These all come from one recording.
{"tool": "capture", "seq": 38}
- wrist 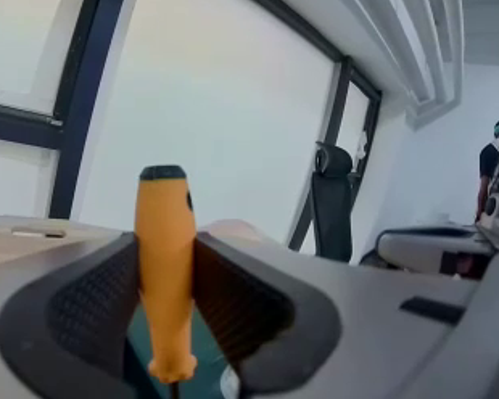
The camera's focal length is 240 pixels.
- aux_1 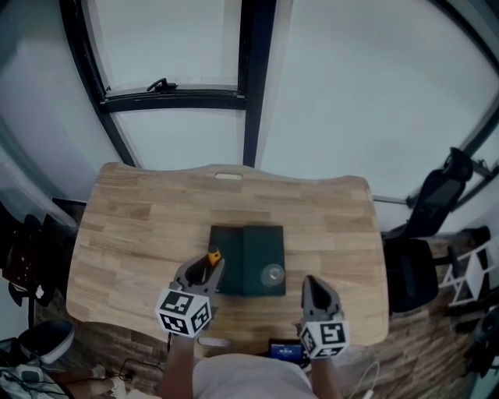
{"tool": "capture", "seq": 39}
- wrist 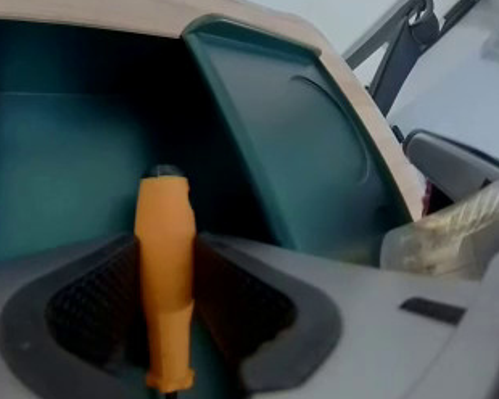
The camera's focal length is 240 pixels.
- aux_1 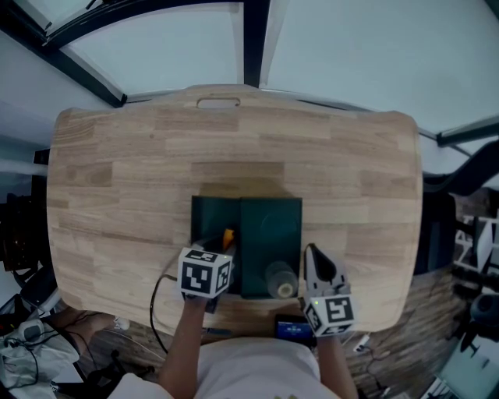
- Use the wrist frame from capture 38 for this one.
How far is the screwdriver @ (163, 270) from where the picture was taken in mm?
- It's about 103 mm away.
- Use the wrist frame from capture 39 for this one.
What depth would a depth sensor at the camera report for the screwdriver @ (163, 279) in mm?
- The camera is 102 mm from the screwdriver @ (163, 279).
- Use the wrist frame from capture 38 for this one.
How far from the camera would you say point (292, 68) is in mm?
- Depth: 1293 mm.
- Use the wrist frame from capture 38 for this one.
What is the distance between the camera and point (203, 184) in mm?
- Roughly 1151 mm from the viewpoint.
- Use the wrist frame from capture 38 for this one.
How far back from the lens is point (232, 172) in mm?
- Its depth is about 1257 mm.
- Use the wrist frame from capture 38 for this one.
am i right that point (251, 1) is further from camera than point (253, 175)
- no
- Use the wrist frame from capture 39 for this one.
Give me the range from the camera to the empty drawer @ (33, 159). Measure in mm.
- Looks like 88 mm.
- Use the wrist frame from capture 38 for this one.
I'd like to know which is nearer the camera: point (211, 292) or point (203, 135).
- Point (211, 292) is closest.
